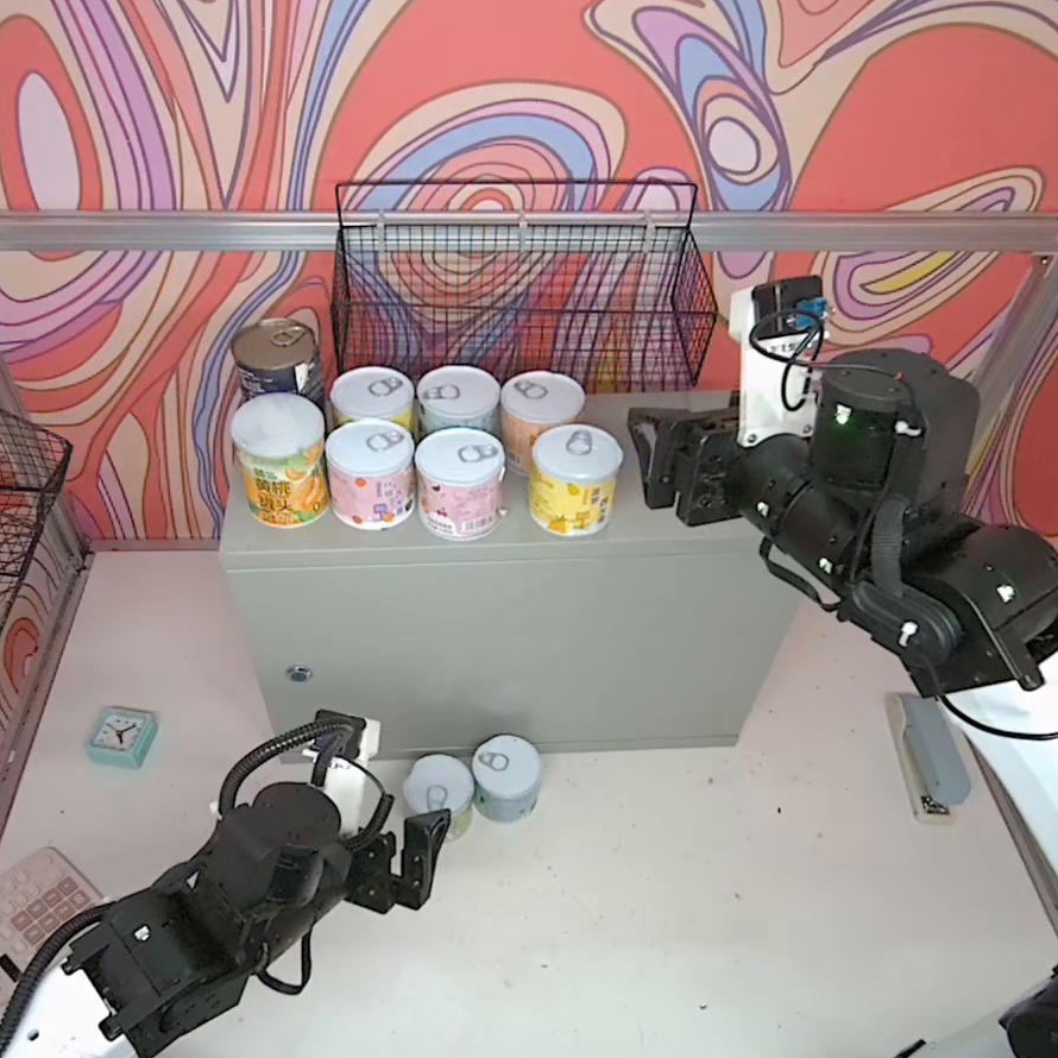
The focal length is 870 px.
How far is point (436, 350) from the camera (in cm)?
105.5
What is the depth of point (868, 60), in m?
0.831
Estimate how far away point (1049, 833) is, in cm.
43.4
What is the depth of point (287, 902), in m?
0.543
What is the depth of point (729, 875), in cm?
92.8
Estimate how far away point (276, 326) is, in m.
0.768
